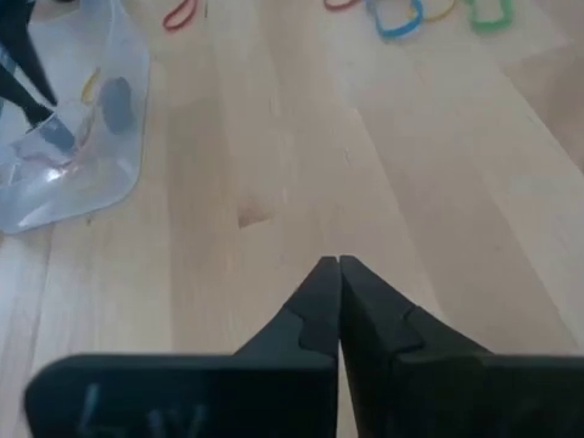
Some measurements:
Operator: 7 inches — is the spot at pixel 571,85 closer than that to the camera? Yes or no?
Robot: No
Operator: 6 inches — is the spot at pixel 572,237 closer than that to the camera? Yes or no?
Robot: No
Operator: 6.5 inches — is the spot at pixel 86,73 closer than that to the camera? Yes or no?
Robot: No
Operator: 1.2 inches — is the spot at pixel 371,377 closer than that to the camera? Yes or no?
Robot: No
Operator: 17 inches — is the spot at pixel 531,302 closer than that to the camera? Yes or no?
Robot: Yes
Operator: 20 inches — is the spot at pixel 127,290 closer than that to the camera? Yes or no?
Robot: Yes
